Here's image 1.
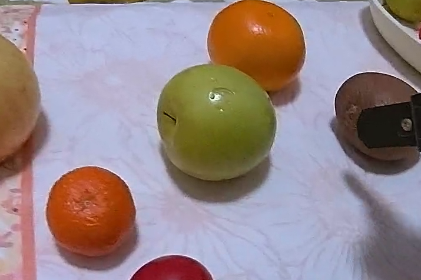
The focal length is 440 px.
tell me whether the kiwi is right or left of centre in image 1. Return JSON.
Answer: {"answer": "right"}
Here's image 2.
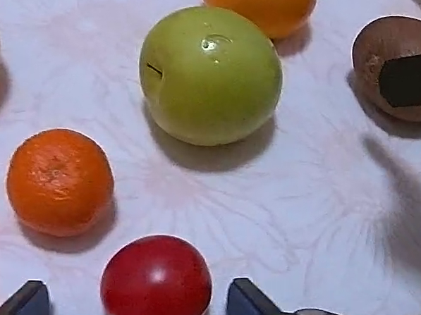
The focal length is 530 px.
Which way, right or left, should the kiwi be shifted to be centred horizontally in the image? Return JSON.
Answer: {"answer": "left"}
